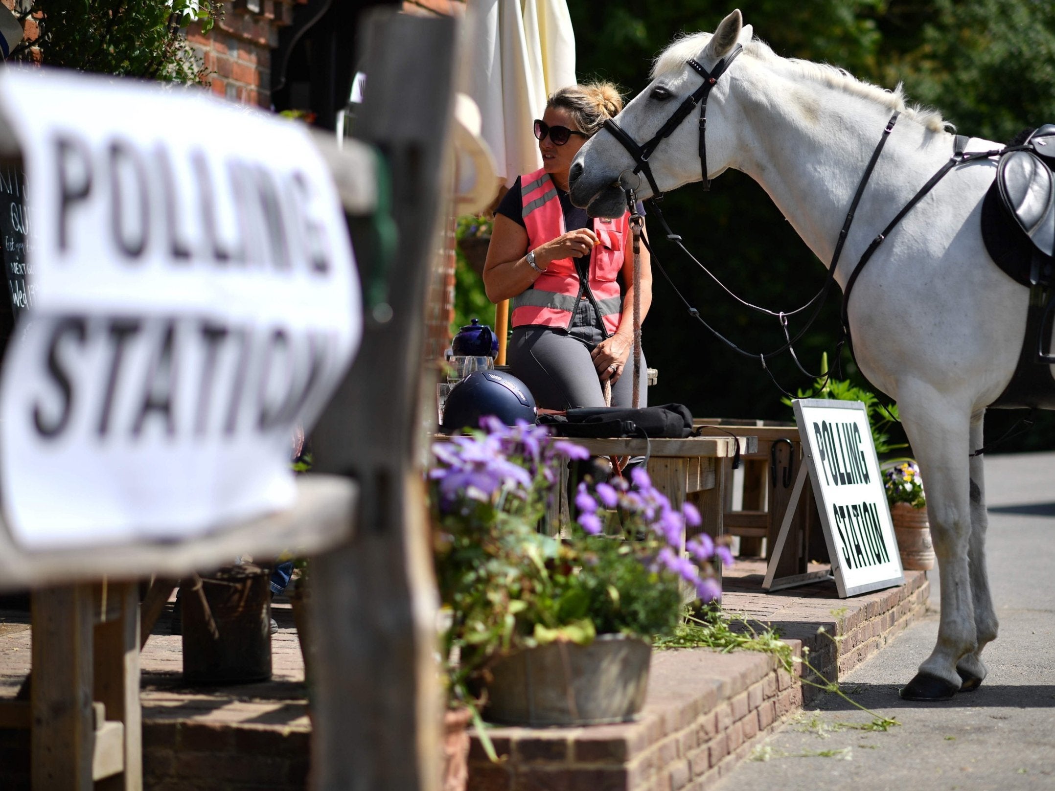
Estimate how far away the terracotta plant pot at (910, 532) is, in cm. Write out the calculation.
Edges: (907, 503), (919, 570)
Real size ~ 36.2 cm
Apparent size = sqrt((919 - 907)**2 + (570 - 503)**2) = 68 px
Focal length ~ 2560 px
Distance = focal length * real size / apparent size = 2560 * 36.2 / 68 = 1362.8 cm
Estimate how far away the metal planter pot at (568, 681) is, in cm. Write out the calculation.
Edges: (488, 685), (648, 681)
Real size ~ 36.4 cm
Apparent size = sqrt((648 - 488)**2 + (685 - 681)**2) = 160 px
Distance = focal length * real size / apparent size = 2560 * 36.4 / 160 = 582.4 cm
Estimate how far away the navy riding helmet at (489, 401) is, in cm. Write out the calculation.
Edges: (443, 411), (535, 403)
Real size ~ 31.8 cm
Apparent size = sqrt((535 - 443)**2 + (411 - 403)**2) = 92 px
Distance = focal length * real size / apparent size = 2560 * 31.8 / 92 = 884.9 cm
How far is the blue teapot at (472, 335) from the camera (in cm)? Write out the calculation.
Edges: (452, 343), (498, 343)
Real size ~ 19.8 cm
Apparent size = 498 - 452 = 46 px
Distance = focal length * real size / apparent size = 2560 * 19.8 / 46 = 1101.9 cm
